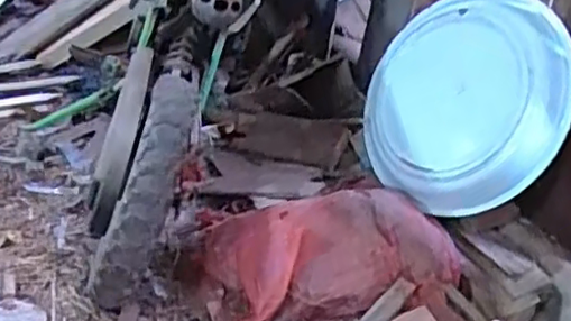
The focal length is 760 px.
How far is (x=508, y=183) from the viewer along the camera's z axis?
1.18 metres

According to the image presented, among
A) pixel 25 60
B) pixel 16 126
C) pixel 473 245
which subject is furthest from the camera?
pixel 25 60

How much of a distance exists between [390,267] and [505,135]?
26.8 centimetres

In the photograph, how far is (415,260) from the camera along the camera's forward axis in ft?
3.82

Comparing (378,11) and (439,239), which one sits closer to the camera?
(439,239)

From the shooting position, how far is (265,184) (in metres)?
1.38

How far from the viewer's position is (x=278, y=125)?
60.75 inches

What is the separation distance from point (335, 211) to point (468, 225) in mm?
286

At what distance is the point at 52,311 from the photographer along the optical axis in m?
1.13

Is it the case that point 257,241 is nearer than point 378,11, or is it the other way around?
point 257,241

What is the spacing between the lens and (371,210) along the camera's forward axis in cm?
118.1

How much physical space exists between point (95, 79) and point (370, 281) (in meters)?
0.87

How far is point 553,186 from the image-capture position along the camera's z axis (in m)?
1.27

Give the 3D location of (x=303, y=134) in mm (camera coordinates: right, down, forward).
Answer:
(34, -52, 1496)

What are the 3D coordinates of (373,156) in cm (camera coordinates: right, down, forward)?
(16.0, -0.7, 141.9)

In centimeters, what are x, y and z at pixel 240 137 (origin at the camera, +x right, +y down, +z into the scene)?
(-10.1, -5.1, 168.6)

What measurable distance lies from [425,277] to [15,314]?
2.009 ft

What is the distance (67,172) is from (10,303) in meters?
0.42

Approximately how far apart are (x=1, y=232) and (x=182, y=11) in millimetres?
502

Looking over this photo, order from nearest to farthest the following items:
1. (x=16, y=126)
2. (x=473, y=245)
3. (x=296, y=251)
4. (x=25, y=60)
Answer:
(x=296, y=251) < (x=473, y=245) < (x=16, y=126) < (x=25, y=60)

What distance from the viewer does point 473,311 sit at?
1184 millimetres

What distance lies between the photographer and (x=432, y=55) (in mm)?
1332

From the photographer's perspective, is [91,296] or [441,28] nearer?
[91,296]
